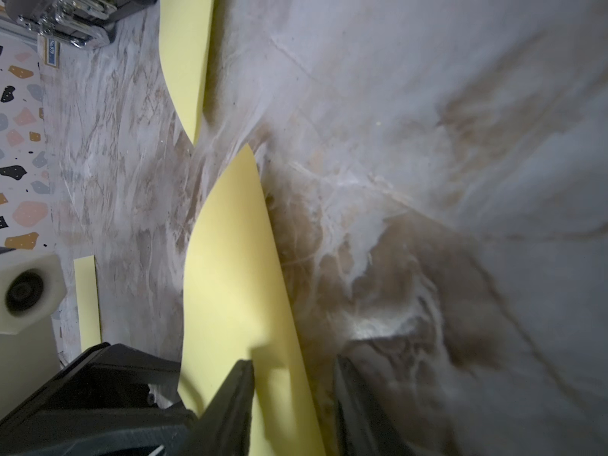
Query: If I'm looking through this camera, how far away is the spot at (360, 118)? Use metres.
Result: About 0.088 m.
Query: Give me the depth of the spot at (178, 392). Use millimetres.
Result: It's 147 mm away.
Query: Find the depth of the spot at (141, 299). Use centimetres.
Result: I'd estimate 22.8 cm.
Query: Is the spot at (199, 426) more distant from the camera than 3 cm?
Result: Yep
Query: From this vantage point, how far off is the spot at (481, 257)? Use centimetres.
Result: Roughly 6.9 cm.
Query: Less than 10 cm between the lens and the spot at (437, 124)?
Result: Yep
